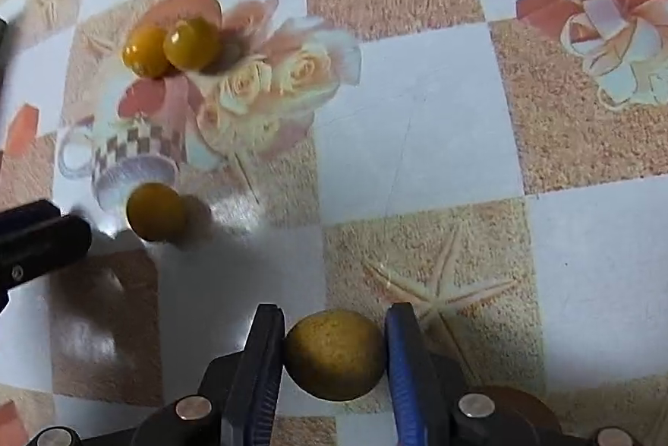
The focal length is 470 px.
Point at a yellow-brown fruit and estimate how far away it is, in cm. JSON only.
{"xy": [335, 352], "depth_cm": 10.6}
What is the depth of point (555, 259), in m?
0.130
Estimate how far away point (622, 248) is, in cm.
12.4
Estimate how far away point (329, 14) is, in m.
0.169
